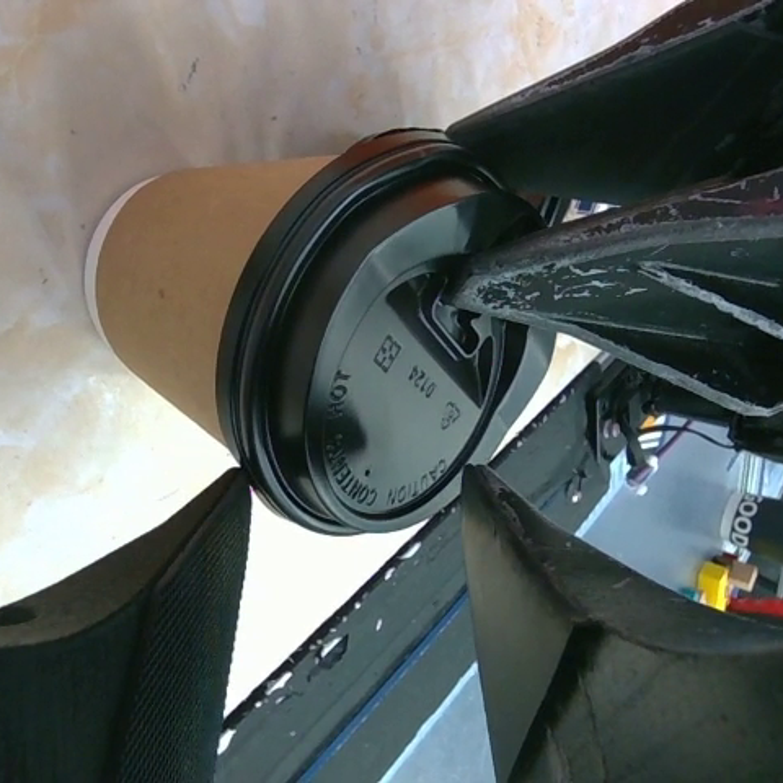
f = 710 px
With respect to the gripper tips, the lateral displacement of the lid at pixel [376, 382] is 0.4 centimeters to the right.
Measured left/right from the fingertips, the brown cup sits 4.1 centimeters to the left.
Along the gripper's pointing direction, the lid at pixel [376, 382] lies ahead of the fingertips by 0.8 centimeters.
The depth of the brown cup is 16.1 centimeters.
